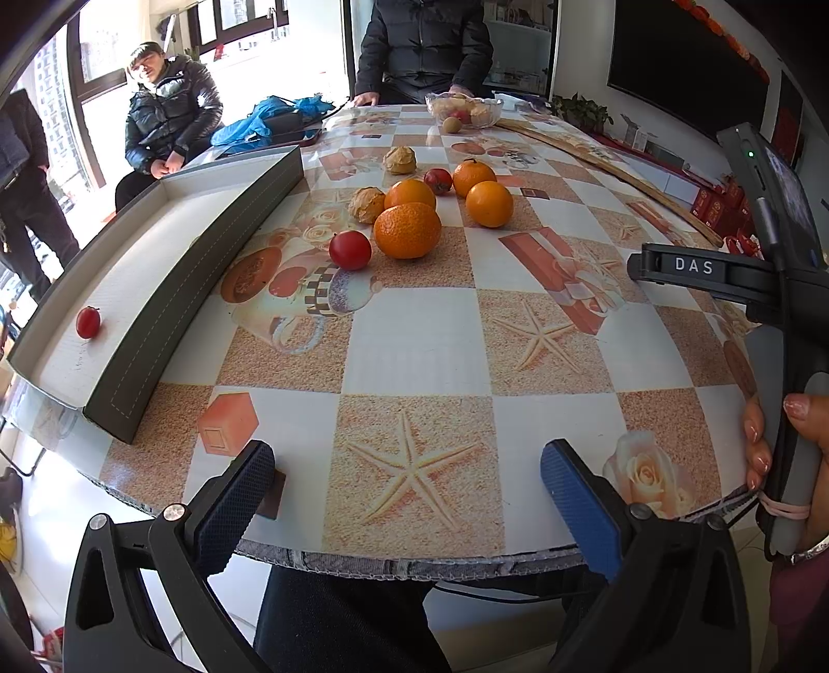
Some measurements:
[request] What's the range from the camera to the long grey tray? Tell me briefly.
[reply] Close to 124 mm.
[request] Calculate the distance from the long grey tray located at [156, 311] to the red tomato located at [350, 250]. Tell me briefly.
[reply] Somewhere around 110 mm.
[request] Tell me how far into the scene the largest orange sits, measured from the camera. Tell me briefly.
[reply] Estimated at 160 mm.
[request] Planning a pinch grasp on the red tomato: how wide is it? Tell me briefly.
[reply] Something like 24 mm.
